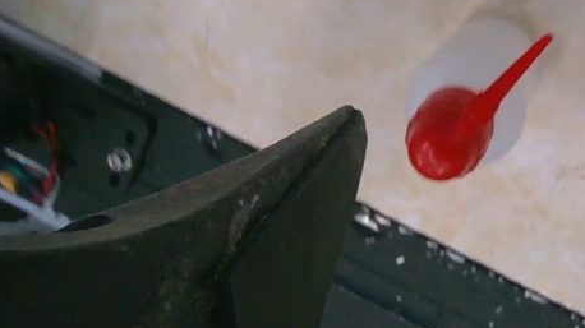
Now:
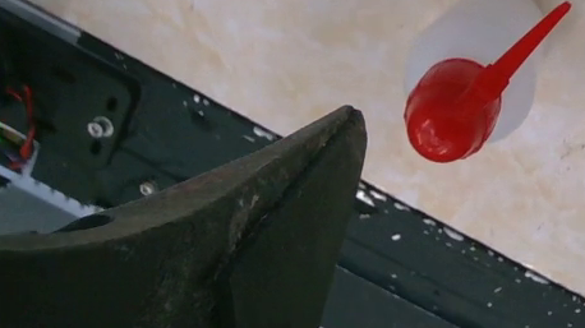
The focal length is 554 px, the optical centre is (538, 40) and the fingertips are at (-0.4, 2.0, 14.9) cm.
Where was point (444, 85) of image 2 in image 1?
[441, 110]
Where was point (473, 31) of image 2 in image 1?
[468, 61]
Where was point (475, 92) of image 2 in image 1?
[469, 115]
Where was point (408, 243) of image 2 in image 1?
[411, 266]
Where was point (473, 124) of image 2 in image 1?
[468, 145]
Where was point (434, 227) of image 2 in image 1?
[437, 250]
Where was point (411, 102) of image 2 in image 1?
[412, 127]
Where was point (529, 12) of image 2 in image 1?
[521, 42]
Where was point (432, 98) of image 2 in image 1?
[430, 123]
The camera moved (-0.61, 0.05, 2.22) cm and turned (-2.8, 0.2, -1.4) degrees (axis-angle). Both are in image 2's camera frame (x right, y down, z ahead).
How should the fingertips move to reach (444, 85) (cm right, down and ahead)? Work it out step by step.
Match in image 1: (441, 110)
Lens distortion: small
Without the rotation = (441, 110) rotated by (2.8, -0.2, 1.4) degrees = (438, 80)
Parallax in x = 438 - 444 = -6 px, too small to triangulate
Depth ≈ 19.4 cm
Right of the camera = (x - centre x) × depth / focal length = (444 - 538) × 19.4 / 554 = -3.3 cm
Down from the camera = (y - centre y) × depth / focal length = (85 - 40) × 19.4 / 554 = 1.6 cm
From the fingertips = (right, down, depth) - fingertips = (-3.3, 1.6, 19.4) - (-0.4, 2.0, 14.9) = (-2.9, -0.4, 4.5) cm
Between the fingers? no
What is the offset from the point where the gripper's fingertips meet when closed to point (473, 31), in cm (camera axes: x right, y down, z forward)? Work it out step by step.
Match in image 1: (468, 61)
Lens distortion: small
Without the rotation = (468, 61) rotated by (2.8, -0.2, 1.4) degrees = (466, 32)
Parallax in x = 466 - 473 = -7 px, too small to triangulate
Depth ≈ 24.0 cm
Right of the camera = (x - centre x) × depth / focal length = (473 - 538) × 24.0 / 554 = -2.8 cm
Down from the camera = (y - centre y) × depth / focal length = (31 - 40) × 24.0 / 554 = -0.4 cm
From the fingertips = (right, down, depth) - fingertips = (-2.8, -0.4, 24.0) - (-0.4, 2.0, 14.9) = (-2.4, -2.4, 9.1) cm
Between the fingers? no
